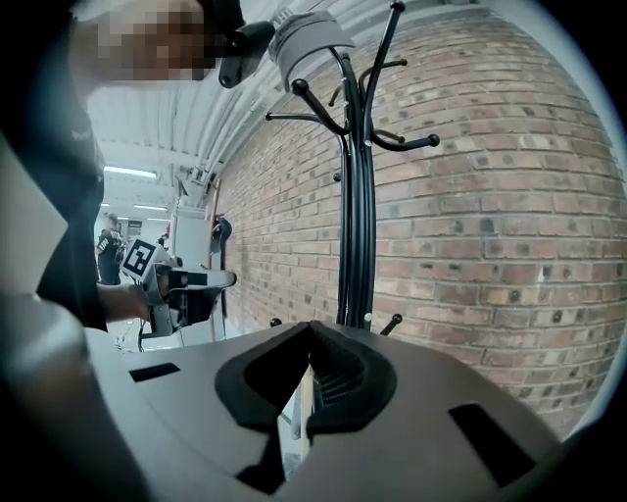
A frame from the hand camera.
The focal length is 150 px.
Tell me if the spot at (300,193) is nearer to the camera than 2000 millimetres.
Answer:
Yes.
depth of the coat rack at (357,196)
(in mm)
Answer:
I'd estimate 196 millimetres.
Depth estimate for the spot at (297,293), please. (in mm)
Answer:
The camera is 715 millimetres from the spot at (297,293).
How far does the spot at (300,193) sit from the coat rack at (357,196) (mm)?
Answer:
About 581 millimetres.
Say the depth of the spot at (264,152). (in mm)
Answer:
1055 millimetres, roughly.
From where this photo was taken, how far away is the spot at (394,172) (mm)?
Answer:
Somewhere near 415 millimetres.
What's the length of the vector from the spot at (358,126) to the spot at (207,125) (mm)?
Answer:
2560 millimetres or so.
